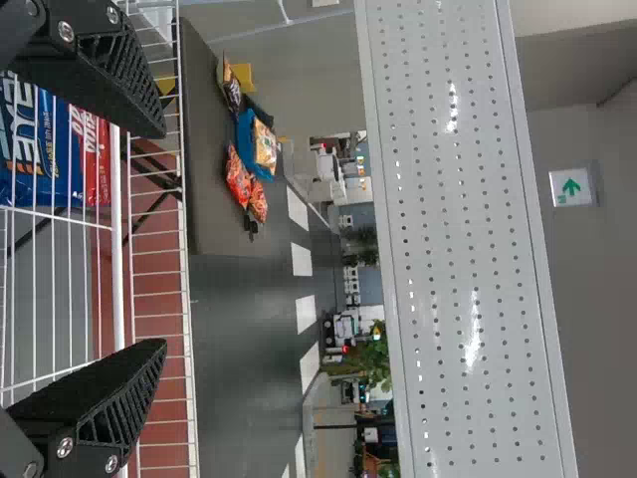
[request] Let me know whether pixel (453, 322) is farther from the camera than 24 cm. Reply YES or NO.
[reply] YES
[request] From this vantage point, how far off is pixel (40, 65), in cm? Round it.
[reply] I'd estimate 11 cm.
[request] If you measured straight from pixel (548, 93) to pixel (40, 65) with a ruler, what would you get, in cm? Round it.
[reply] About 245 cm.
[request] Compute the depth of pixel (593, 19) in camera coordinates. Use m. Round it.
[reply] About 1.52 m.
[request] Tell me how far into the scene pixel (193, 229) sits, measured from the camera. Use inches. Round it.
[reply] It's roughly 47 in from the lens.
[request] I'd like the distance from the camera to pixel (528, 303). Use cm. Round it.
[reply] Close to 45 cm.
